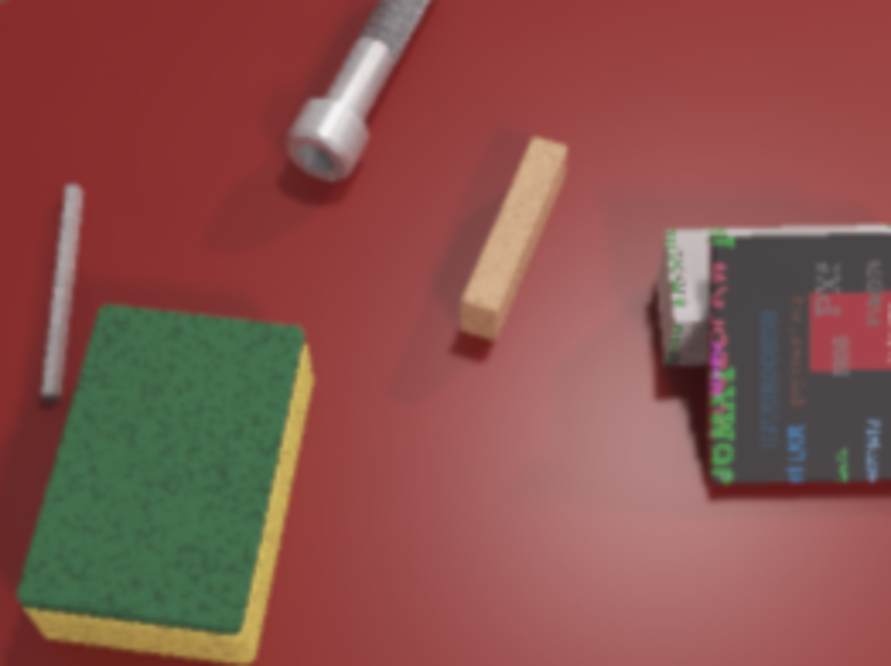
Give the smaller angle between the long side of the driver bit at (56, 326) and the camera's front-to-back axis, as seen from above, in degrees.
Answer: 0
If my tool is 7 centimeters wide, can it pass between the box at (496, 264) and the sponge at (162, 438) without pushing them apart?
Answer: No
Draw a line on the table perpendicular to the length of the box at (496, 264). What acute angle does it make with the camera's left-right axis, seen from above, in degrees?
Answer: 22
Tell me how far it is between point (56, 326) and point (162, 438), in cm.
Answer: 8
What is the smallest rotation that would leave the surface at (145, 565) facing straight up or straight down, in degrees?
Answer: 0
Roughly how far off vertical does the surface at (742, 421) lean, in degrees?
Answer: 57
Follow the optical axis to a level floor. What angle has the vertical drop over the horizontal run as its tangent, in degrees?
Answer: 58
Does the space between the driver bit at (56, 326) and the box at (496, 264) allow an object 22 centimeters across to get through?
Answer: No
